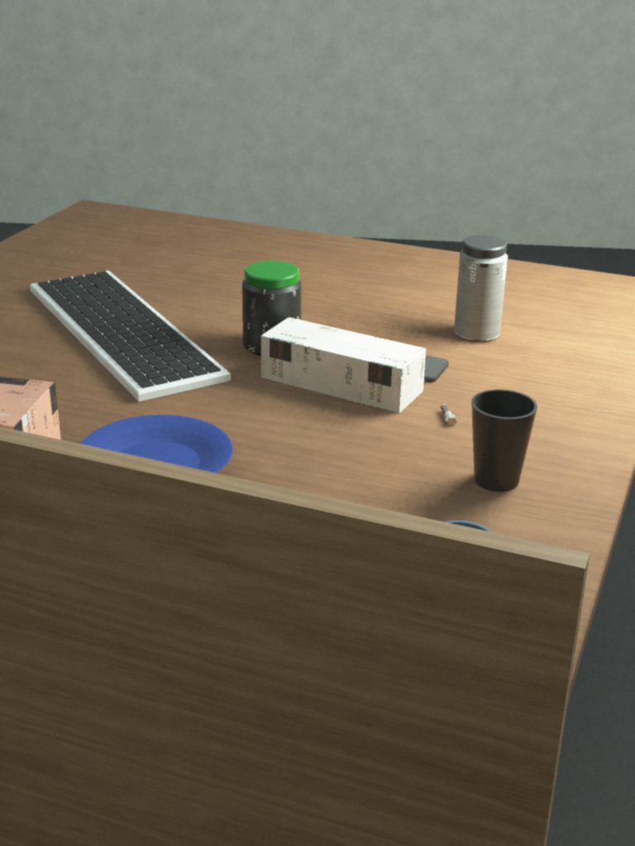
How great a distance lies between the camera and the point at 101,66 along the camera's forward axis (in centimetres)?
451.6

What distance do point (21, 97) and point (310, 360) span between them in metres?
3.509

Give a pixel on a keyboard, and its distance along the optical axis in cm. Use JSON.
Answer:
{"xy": [129, 336], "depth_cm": 163.1}

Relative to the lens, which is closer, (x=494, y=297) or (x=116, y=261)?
(x=494, y=297)

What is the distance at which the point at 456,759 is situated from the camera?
926mm

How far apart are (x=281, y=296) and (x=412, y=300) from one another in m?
0.312

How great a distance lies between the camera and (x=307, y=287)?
185.4cm

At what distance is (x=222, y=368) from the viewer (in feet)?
5.094

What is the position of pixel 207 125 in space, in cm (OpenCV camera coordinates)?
(-43.3, -116.8, 458.9)

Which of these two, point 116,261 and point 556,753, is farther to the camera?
point 116,261

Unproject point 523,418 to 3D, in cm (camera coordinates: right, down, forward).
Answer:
(22.2, -0.5, 125.9)

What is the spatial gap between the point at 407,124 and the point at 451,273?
9.058ft

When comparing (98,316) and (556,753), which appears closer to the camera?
(556,753)

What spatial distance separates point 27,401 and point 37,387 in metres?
0.030

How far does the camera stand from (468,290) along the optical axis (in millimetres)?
1640

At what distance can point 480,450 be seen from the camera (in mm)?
1292

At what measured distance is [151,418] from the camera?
4.634ft

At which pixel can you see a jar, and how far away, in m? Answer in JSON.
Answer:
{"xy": [480, 288], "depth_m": 1.631}

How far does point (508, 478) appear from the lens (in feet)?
4.269
